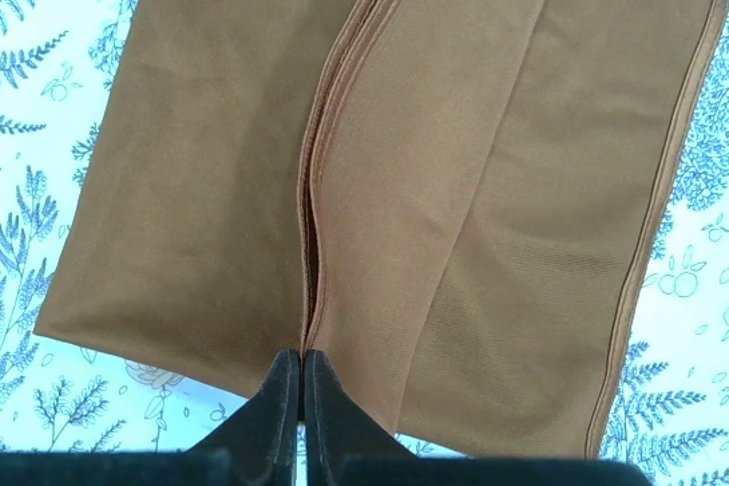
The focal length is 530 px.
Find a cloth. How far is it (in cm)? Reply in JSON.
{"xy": [482, 190], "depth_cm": 22.0}
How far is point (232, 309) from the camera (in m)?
0.222
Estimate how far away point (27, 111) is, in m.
0.233
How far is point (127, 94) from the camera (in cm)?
22.5
